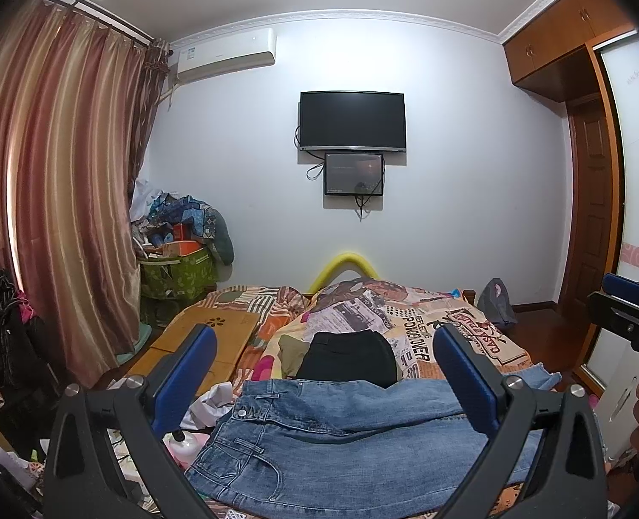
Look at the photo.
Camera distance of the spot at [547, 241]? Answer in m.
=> Approx. 1.67 m.
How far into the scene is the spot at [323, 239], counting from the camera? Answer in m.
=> Approx. 1.86 m.
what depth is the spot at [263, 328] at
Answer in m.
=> Approx. 1.09 m.
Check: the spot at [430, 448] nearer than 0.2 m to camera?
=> No.
